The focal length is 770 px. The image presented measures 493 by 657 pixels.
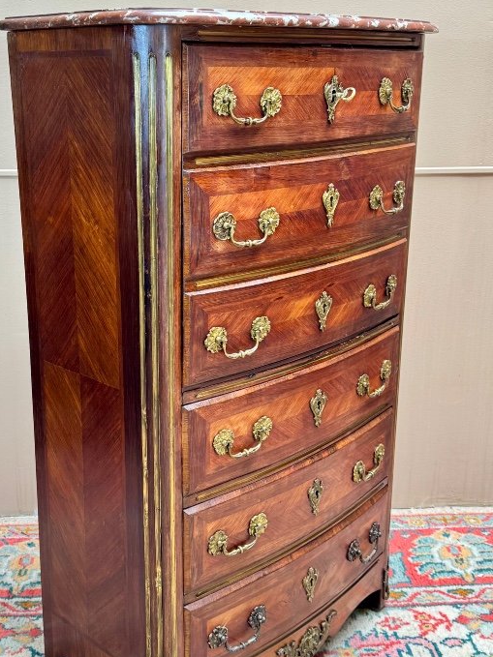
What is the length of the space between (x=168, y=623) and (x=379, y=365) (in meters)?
0.78

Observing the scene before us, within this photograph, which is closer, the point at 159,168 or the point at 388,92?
the point at 159,168

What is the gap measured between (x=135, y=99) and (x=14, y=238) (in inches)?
44.3

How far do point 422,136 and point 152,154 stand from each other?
1.28m

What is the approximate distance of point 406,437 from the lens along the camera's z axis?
8.65ft

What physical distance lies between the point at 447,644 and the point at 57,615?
1.01 m

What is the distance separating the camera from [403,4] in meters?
2.21

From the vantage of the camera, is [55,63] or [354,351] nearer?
[55,63]

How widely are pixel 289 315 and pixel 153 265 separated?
35cm

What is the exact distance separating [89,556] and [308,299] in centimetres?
72

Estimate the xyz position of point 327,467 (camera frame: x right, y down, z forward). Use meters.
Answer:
(0.18, 0.31, 1.79)

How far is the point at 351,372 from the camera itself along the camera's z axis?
1.79 meters

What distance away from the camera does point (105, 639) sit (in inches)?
66.6

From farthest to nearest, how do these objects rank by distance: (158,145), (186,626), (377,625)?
1. (377,625)
2. (186,626)
3. (158,145)

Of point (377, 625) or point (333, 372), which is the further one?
point (377, 625)

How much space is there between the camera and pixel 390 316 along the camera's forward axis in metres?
1.93

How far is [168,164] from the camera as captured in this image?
1.29 metres

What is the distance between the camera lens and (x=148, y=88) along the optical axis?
1252 millimetres

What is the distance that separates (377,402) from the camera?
6.37 ft

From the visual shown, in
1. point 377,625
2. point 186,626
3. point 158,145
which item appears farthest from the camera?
point 377,625

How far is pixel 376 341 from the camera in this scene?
1.86 meters

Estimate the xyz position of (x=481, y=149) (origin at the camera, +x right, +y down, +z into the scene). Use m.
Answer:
(0.70, -0.54, 2.36)

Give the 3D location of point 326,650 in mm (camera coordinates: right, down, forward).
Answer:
(203, 826, 2048)
